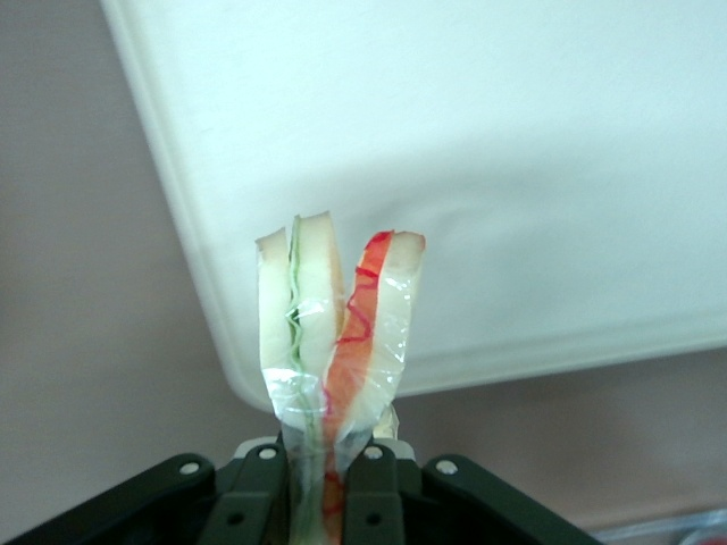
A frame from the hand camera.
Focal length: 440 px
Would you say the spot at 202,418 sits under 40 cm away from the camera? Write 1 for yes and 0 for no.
1
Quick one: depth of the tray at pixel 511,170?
23.3 cm.
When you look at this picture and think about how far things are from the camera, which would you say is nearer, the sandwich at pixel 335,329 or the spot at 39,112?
The sandwich at pixel 335,329.
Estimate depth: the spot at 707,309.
26.6 cm.
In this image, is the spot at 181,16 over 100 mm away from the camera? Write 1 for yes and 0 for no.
1
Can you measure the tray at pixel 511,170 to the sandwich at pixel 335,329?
15.4 cm.
